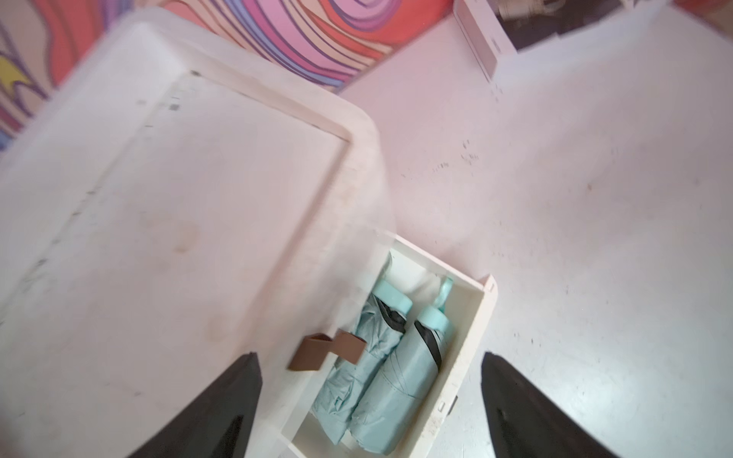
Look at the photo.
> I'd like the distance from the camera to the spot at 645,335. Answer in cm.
Approximately 30.2 cm.
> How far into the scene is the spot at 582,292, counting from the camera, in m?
I'd say 0.325 m.
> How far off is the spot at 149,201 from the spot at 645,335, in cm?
About 51.2 cm.
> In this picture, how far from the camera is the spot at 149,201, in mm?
Maybe 175 mm.
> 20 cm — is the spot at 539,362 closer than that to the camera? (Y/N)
N.
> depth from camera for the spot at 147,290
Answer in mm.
About 156 mm from the camera.
